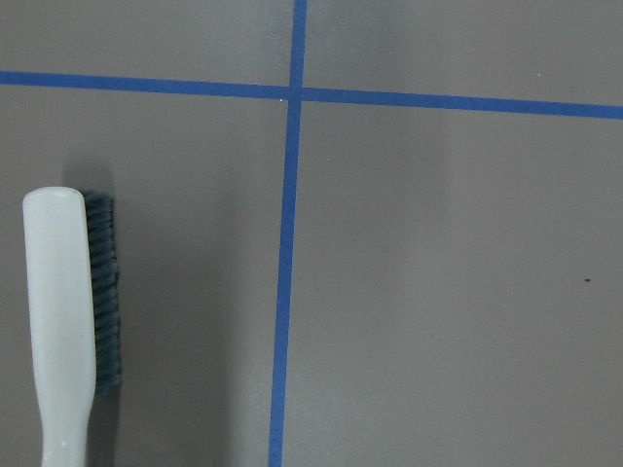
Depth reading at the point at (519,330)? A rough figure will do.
341 millimeters from the camera.
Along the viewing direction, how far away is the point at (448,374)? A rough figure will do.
Roughly 339 millimeters from the viewpoint.
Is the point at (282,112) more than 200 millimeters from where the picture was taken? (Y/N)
Y.
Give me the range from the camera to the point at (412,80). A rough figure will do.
It's roughly 343 millimeters from the lens.
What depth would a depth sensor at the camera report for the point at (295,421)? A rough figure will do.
The point at (295,421) sits about 335 millimeters away.
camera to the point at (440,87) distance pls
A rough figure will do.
Somewhere near 343 millimeters.
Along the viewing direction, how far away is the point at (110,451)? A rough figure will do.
Somewhere near 331 millimeters.
